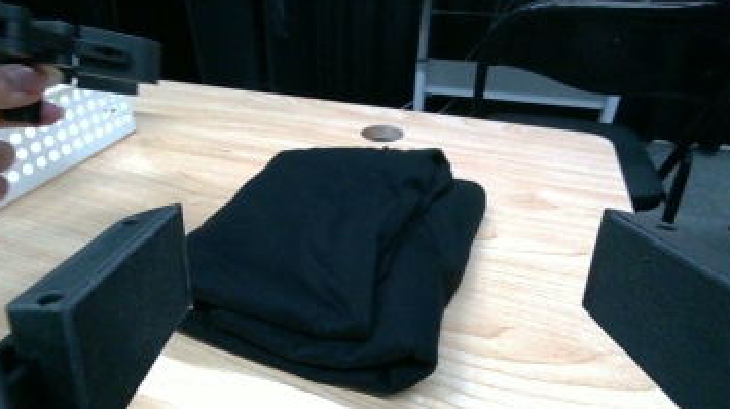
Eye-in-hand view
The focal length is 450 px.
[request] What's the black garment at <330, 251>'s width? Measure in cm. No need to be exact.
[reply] 17 cm
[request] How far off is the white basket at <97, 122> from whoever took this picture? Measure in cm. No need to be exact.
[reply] 47 cm
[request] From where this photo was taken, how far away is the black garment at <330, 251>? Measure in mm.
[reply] 286 mm
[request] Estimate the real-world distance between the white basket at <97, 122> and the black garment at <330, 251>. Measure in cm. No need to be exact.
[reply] 33 cm
